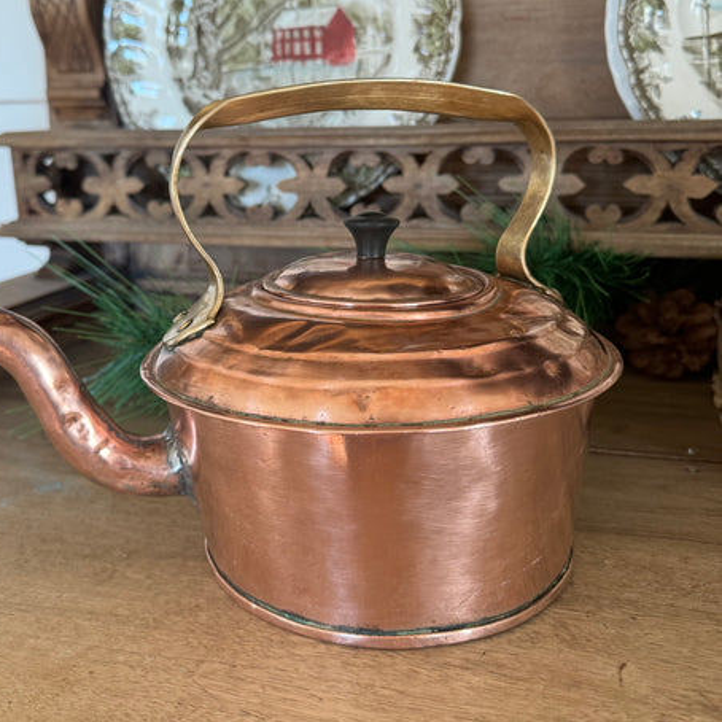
1. Exceeds 9 cm in width: the pine cone?
No
2. Longest visible extent of the brass handle? Report lengths in cm. Reply in plain English.
The actual length of the brass handle is close to 16.8 cm.
3. Which one is more distant from the lens: the pine cone or the copper kettle? Reply in plain English.
Of the pine cone and the copper kettle, the more distant from the viewpoint is the pine cone.
